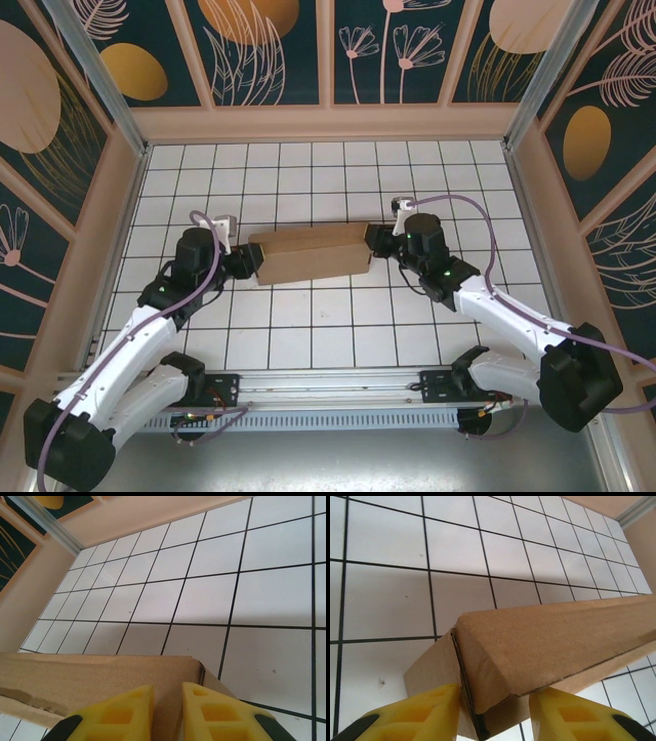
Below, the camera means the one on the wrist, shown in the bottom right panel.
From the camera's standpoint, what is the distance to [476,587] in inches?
12.52

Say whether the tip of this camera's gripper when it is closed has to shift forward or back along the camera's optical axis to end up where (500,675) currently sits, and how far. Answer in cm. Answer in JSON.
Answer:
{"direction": "back", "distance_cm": 1.9}

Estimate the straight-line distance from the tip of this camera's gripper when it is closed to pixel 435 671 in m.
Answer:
0.050

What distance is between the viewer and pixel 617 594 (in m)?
0.525

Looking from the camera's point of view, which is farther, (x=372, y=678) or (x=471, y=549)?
(x=471, y=549)

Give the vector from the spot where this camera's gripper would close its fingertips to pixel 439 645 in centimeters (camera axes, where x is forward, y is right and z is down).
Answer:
(2.2, -3.2, -2.0)

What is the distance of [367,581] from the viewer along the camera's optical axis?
24.4 cm

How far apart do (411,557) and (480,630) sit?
0.239m

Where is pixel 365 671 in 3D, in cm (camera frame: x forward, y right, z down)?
(20.9, -13.3, 5.4)

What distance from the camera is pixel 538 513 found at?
0.485 meters

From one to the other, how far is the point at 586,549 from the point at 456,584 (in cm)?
40.4

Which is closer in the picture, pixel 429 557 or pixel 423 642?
pixel 423 642

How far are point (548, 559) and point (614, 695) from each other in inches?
11.79

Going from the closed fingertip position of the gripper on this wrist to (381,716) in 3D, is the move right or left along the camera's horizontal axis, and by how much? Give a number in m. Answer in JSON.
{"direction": "left", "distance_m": 0.037}

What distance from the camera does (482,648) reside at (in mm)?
83

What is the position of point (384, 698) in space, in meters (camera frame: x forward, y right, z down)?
(0.208, -0.112, 0.082)

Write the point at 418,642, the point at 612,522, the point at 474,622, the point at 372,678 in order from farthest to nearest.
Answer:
the point at 612,522 > the point at 418,642 > the point at 372,678 > the point at 474,622

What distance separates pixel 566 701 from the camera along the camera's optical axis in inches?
2.86

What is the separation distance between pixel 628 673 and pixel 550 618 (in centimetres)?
40.9

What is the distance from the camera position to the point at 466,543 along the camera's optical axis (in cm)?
34.2

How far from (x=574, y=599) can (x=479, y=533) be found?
0.238m

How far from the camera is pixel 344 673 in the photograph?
7.90 inches

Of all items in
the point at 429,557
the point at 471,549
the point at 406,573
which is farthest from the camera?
the point at 471,549

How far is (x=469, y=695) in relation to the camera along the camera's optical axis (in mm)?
89

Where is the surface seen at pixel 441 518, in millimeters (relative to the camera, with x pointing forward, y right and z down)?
(335, -85, -169)

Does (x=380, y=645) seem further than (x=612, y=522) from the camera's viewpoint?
No

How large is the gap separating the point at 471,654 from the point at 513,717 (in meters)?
0.039
